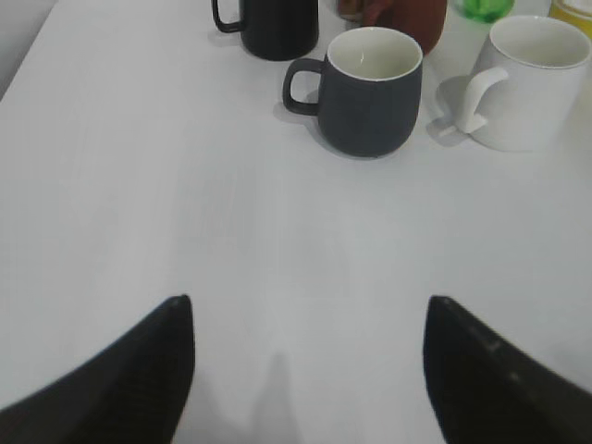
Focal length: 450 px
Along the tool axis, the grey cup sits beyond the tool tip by 255 mm.
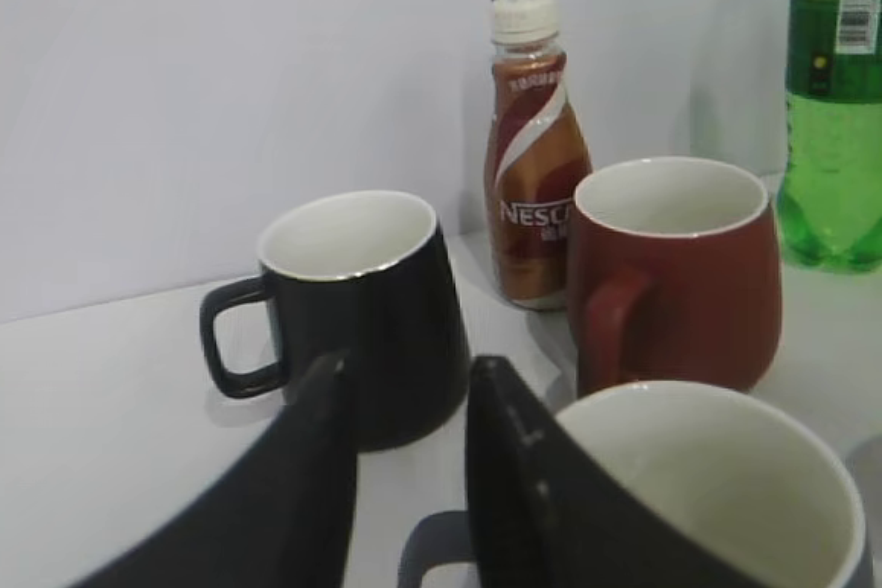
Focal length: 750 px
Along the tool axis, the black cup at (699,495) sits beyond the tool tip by 64 mm.
